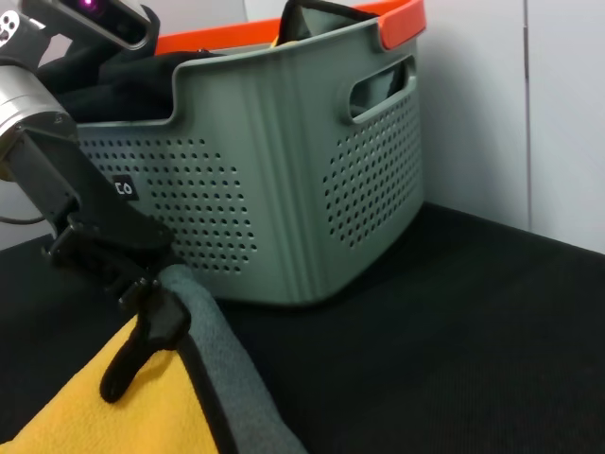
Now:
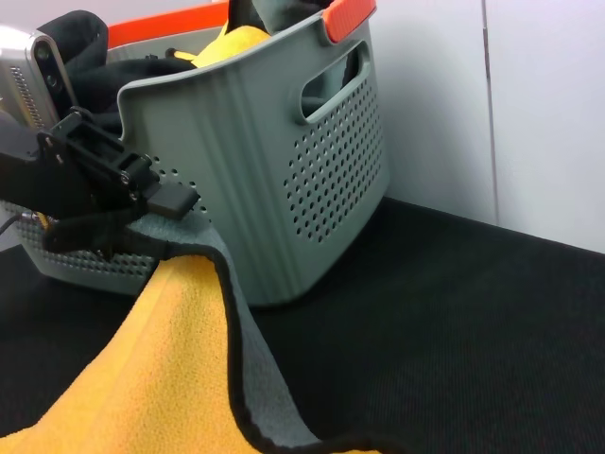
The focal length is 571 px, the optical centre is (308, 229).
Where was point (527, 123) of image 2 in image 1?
[568, 128]
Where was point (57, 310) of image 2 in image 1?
[85, 307]
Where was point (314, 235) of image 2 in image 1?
[346, 238]
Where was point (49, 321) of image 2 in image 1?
[77, 318]
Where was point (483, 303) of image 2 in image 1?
[520, 317]
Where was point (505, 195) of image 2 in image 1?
[542, 202]
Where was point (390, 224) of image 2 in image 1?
[422, 229]
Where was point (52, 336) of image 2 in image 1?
[80, 334]
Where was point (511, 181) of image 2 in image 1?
[550, 187]
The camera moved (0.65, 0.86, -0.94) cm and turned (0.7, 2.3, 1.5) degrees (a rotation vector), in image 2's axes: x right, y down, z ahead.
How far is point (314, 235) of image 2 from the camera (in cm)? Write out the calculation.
Same point in image 1: (346, 238)
Lens distortion: small
Without the rotation = (346, 238) rotated by (-0.7, -2.3, -1.5) degrees = (323, 244)
Shift in x = 323 - 314 = 9 px, too small to triangulate
Estimated depth ≈ 45.2 cm
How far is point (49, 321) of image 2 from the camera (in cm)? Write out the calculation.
Same point in image 1: (77, 318)
Lens distortion: small
Without the rotation = (77, 318) rotated by (-0.7, -2.3, -1.5) degrees = (52, 333)
Shift in y = 333 - 321 = 12 px
Pixels from centre = 333 - 229 = 104 px
Depth = (focal length · move down - pixels from centre · move ahead) / shift = (571 · 0.86 - 104 · (-0.94)) / 12 = (491.06 - (-97.76)) / 12 = 588.82 / 12 = 49.1 cm
